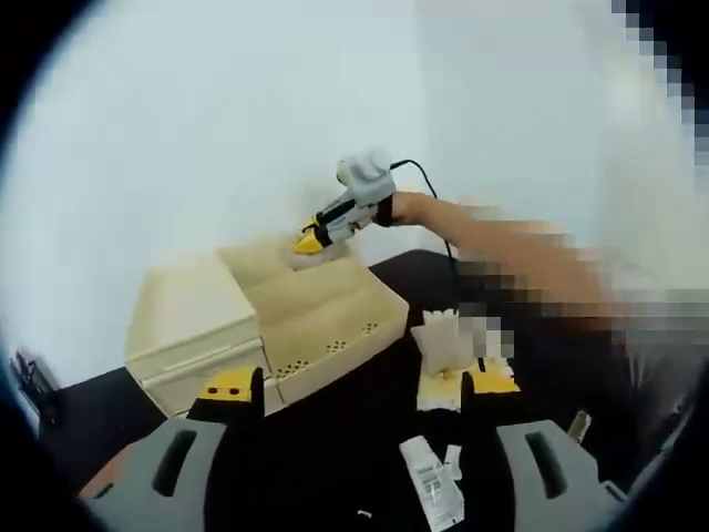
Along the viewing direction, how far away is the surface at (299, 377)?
237 millimetres
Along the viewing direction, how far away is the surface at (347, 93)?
399 millimetres
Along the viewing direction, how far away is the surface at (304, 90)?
337 millimetres
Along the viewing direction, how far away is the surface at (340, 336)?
355 millimetres
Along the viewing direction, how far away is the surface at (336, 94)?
384 millimetres
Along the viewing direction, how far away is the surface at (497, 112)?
421 millimetres
